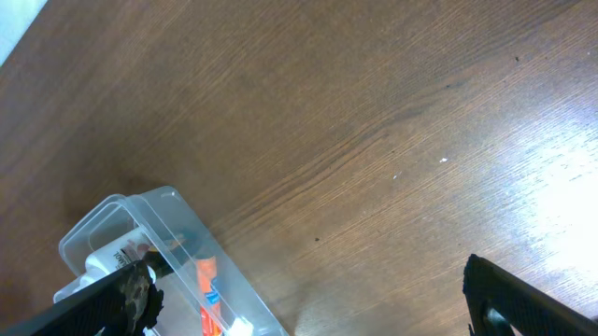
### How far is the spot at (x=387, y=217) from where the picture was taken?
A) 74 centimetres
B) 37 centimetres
B)

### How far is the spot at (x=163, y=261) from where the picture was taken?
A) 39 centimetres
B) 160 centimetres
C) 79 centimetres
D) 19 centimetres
A)

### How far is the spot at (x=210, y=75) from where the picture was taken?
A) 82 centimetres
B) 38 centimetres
B)

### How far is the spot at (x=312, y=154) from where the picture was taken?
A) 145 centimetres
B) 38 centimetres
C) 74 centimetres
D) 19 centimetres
B)

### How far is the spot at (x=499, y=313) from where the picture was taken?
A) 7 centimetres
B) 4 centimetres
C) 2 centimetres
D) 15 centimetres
A)

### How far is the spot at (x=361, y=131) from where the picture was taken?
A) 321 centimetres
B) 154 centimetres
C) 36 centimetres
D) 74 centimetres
C)

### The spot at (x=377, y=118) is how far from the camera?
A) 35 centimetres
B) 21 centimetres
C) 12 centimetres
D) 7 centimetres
A)

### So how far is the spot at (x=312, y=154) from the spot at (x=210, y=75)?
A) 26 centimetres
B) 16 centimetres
B)

